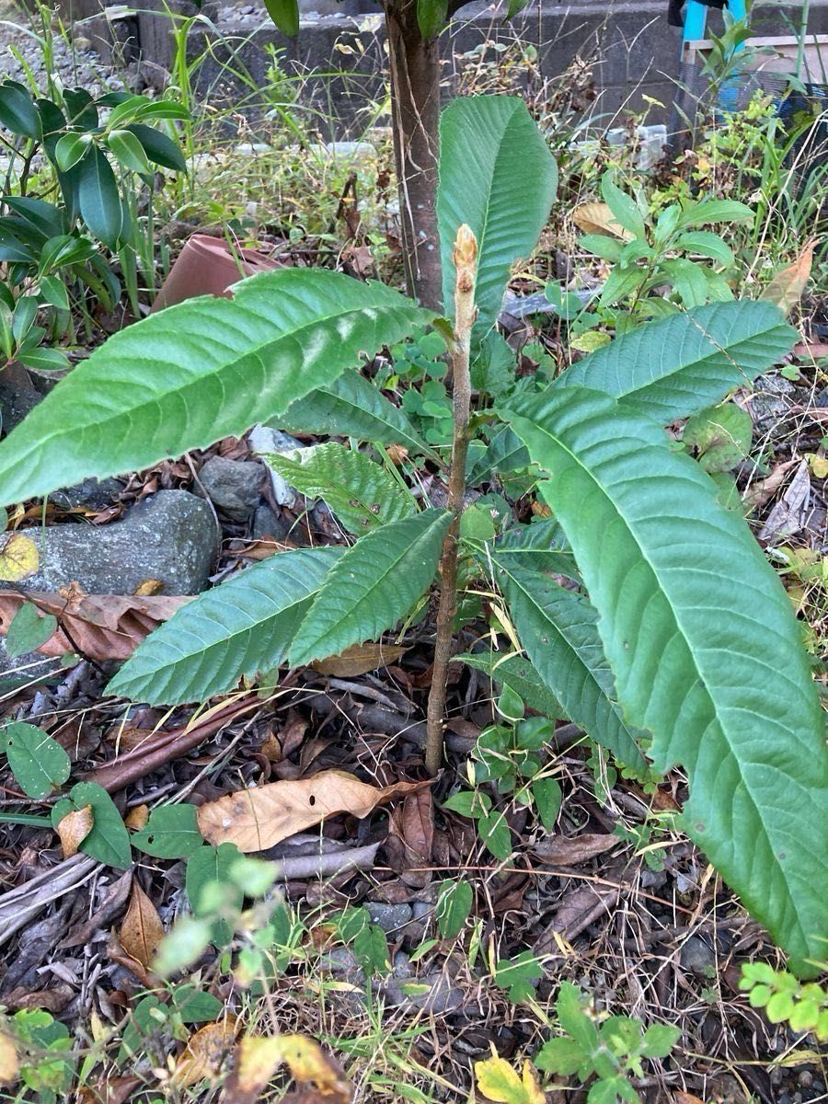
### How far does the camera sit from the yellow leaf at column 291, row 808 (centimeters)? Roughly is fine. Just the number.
82

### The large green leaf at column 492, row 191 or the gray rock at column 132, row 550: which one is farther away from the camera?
gray rock

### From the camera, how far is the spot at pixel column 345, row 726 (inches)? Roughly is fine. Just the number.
35

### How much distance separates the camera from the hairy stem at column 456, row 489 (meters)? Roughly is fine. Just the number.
0.67

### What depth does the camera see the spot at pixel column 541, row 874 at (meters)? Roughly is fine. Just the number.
0.81

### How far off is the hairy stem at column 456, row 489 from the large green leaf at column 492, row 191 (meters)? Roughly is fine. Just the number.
0.19

